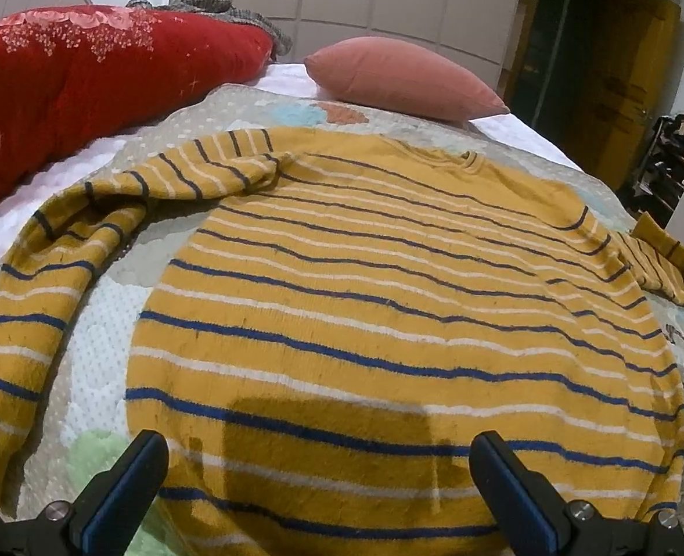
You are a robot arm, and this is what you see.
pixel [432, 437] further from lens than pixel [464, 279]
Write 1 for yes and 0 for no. 0
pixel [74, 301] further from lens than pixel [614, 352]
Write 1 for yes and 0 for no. 0
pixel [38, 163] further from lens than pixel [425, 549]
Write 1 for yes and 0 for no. 1
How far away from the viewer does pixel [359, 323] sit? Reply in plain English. From the lens, pixel [359, 323] is about 18.1 cm away.
